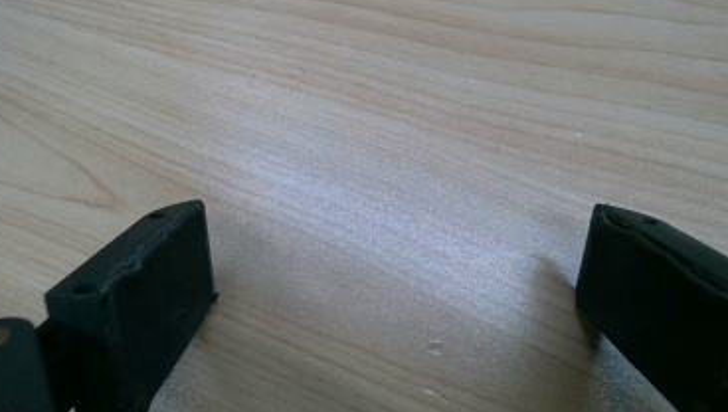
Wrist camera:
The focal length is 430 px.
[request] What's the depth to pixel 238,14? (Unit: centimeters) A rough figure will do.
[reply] Around 14 cm.
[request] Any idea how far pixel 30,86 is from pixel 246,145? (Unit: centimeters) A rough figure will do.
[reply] Roughly 7 cm in a straight line.
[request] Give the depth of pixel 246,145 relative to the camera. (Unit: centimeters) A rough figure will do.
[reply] The depth is 12 cm.
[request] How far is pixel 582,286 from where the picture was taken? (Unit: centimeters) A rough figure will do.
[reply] Maybe 9 cm.
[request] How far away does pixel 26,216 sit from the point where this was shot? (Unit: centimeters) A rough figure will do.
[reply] The camera is 11 cm from pixel 26,216.
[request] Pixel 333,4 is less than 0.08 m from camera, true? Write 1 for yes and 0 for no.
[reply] 0
